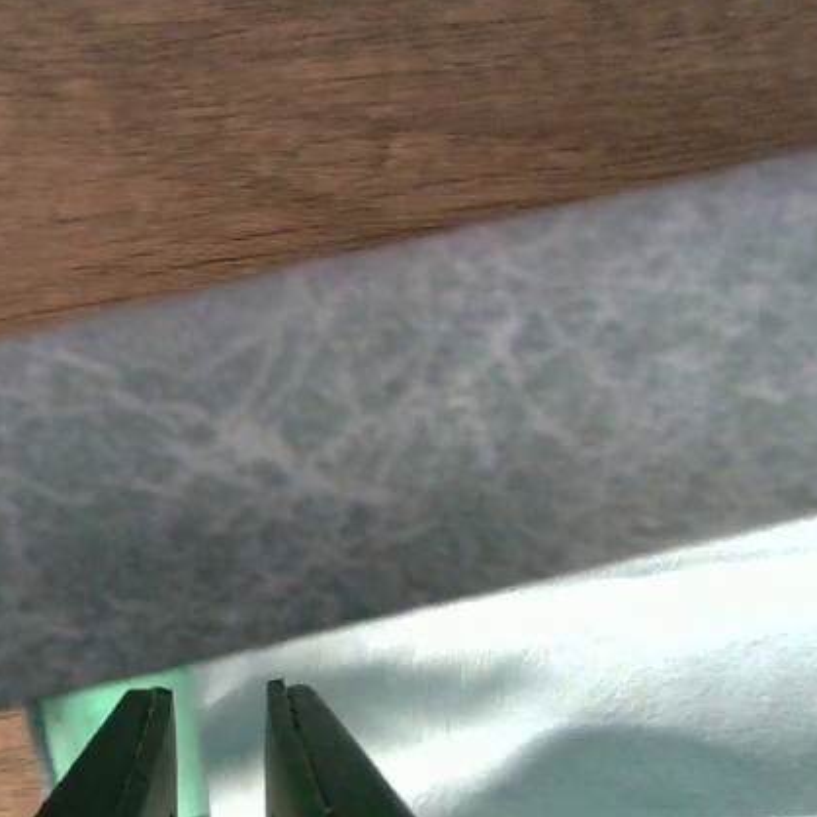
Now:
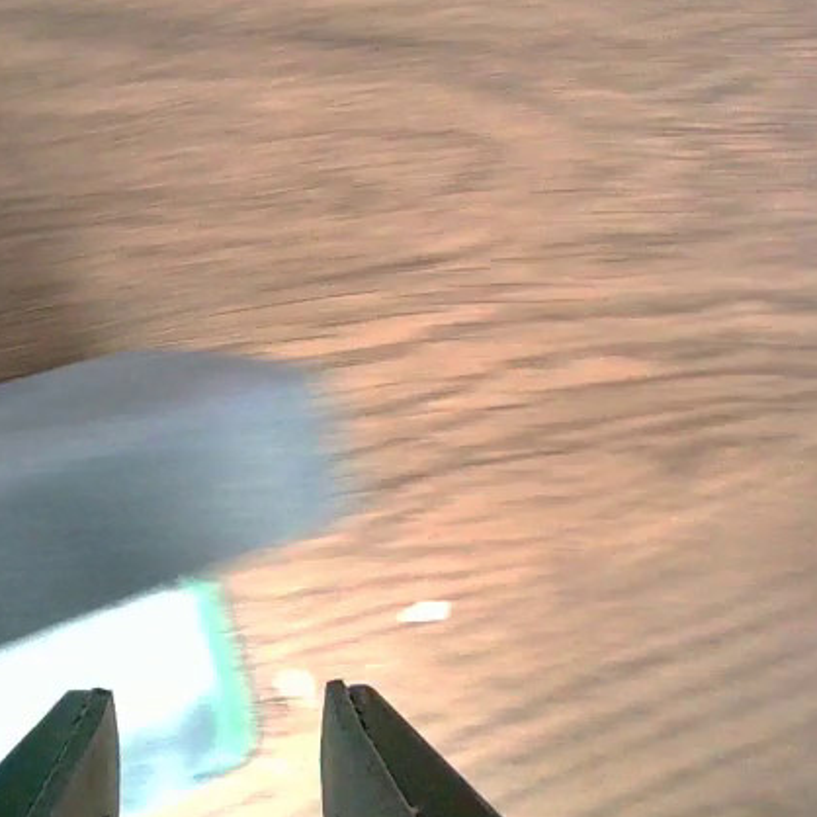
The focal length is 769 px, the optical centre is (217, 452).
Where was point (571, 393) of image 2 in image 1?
out of view
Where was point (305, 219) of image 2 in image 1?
out of view
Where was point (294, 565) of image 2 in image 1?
out of view
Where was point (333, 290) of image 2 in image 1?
out of view
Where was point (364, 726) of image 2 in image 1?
on the gripper
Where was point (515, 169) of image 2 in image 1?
out of view
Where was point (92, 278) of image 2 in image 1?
out of view
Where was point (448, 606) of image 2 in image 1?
out of view
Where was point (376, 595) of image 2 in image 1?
out of view
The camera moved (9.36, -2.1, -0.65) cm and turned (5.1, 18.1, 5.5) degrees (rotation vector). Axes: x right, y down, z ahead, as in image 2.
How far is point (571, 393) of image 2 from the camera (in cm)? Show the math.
In image 1: out of view, so can't triangulate
Depth by eye ≈ 19.4 cm
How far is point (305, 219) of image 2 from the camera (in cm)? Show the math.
In image 1: out of view, so can't triangulate
Depth by eye ≈ 16.5 cm
